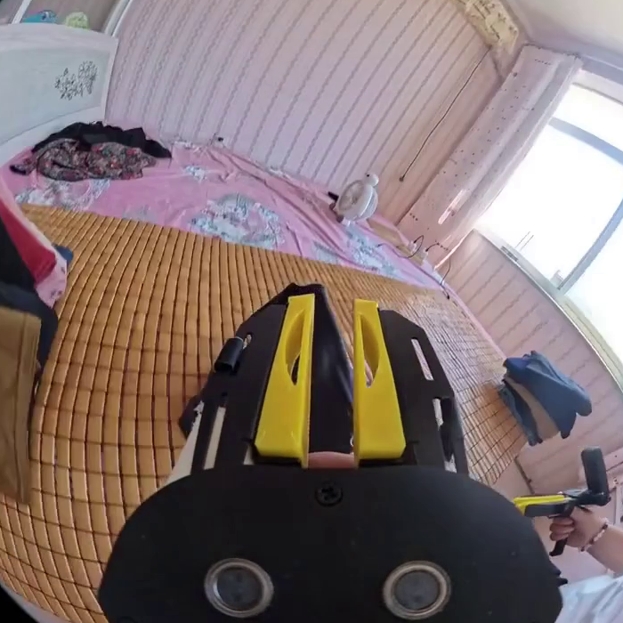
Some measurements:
Measured in 3D, the distance from the small fan located at x=360, y=195 to the pink sheet located at x=238, y=199 is 0.64 m.
The z-distance from the camera to the surface at x=473, y=261 is 1.76 m.
The pink sheet located at x=238, y=199 has a depth from the camera of 0.96 m.
The vector from the surface at x=497, y=317 to the surface at x=550, y=214 has a length of 0.99 m.
The distance from the camera to the small fan located at x=360, y=195 comes out to 1.22 m.
